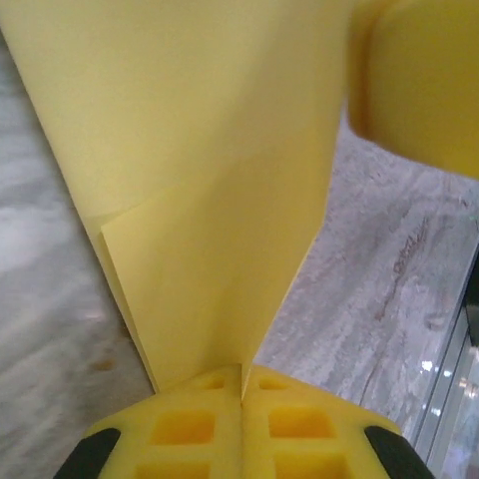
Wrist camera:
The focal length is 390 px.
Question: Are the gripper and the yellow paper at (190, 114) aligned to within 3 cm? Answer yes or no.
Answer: no

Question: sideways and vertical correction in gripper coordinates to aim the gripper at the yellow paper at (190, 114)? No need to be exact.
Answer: 1 cm left / 6 cm up

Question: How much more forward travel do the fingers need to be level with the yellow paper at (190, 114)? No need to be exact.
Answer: 1 cm

